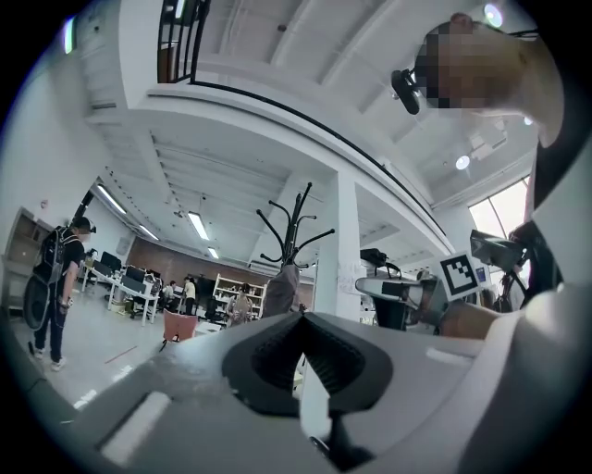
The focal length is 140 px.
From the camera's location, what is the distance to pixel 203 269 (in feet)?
13.108

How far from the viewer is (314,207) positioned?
82.54 inches

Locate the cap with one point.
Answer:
(81,224)

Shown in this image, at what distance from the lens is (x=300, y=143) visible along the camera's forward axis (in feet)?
3.696

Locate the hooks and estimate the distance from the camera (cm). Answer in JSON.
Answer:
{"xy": [293, 218], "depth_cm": 68.6}

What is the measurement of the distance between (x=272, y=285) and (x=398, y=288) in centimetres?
38.2

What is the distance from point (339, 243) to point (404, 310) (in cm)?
74.8

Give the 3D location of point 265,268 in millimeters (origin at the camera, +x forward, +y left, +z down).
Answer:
(4381, 1048, 950)

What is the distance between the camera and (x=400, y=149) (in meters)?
2.927

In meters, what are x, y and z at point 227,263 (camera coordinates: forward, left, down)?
(4.315, 2.373, 0.825)

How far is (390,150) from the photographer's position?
2991 mm

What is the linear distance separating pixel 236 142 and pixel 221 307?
4615 millimetres

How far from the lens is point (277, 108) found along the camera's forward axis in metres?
1.056

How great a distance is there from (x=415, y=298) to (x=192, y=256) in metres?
5.380

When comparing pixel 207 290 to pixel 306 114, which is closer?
pixel 306 114

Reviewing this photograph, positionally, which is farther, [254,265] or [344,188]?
[254,265]

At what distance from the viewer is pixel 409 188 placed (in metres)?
3.504

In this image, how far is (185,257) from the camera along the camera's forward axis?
3885 millimetres

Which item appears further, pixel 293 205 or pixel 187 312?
pixel 187 312
